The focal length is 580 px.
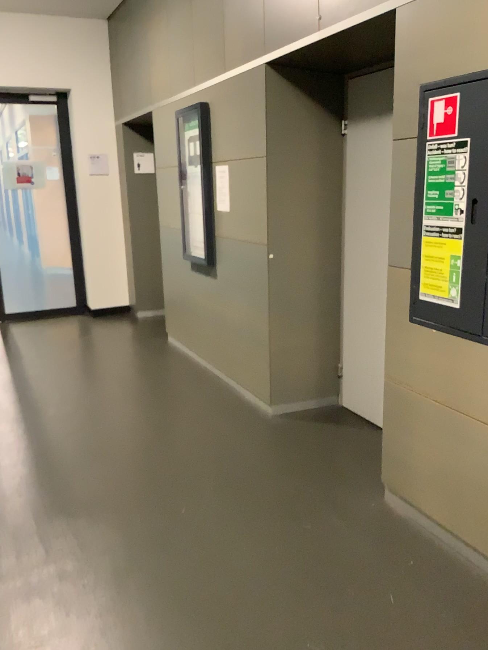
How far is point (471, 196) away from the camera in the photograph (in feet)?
6.51

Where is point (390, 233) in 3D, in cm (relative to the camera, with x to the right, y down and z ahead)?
(61, -38, 243)

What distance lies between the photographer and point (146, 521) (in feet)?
8.41

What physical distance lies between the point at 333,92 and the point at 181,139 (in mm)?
1586

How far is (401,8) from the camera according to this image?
7.25 ft

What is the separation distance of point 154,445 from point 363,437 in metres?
1.20

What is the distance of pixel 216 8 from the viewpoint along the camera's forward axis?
3.70 m

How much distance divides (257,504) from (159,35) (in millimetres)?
3887

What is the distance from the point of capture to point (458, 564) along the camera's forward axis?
224 cm

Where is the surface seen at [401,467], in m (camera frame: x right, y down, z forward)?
(0.68, 0.62, 2.53)

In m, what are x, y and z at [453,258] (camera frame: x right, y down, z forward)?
(0.76, -0.24, 2.11)

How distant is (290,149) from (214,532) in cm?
210

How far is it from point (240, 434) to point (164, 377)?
121 cm

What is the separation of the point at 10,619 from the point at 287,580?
98 cm

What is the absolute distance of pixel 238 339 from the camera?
3.96 m

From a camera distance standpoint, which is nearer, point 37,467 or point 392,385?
point 392,385

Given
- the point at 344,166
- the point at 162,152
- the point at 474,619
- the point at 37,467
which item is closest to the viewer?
the point at 474,619

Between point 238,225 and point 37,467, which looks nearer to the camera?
point 37,467

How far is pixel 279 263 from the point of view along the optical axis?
3456mm

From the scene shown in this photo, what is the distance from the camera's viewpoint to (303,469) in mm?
3005

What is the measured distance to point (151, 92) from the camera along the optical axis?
4.92 m

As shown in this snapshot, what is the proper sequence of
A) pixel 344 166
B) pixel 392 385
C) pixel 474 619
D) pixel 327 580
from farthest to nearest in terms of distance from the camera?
pixel 344 166 → pixel 392 385 → pixel 327 580 → pixel 474 619

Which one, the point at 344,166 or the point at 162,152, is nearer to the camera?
the point at 344,166
